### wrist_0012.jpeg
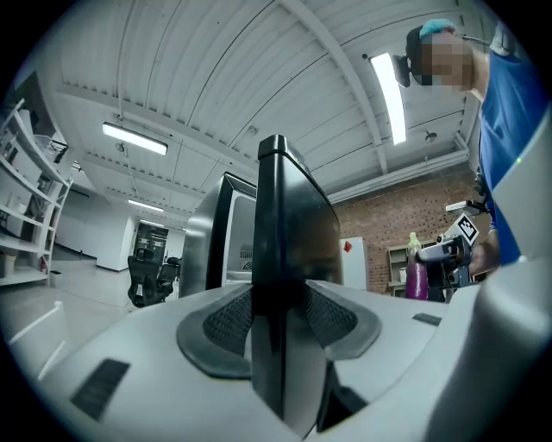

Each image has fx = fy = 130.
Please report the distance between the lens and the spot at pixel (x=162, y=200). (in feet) 11.4
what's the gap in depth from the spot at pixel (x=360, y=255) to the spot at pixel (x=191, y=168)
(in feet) 1.7
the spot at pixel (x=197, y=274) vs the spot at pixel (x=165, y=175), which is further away spot at pixel (x=165, y=175)
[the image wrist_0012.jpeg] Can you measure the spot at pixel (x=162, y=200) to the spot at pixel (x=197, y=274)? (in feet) 16.2
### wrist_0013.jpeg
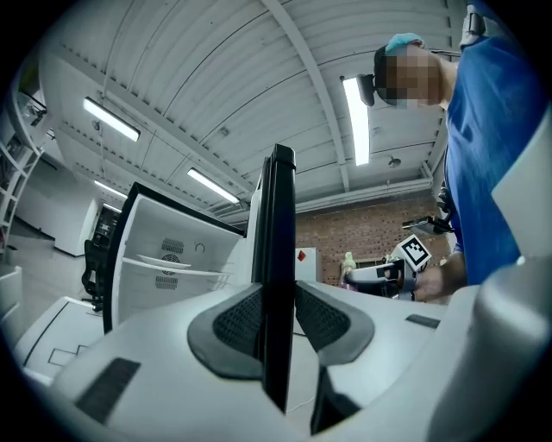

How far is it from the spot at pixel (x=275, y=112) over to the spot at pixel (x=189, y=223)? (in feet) 5.7
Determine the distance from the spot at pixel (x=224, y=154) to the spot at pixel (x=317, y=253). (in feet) 8.0
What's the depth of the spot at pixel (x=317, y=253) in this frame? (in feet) 7.5
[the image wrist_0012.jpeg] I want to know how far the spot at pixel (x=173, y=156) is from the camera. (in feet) 6.5
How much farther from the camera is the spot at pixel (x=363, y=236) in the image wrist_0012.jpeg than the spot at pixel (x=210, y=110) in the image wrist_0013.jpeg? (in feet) 3.6
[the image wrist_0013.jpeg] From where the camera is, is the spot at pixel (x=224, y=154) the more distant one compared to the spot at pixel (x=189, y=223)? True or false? True.
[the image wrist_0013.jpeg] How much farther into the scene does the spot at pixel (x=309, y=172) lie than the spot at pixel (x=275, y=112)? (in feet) 3.4
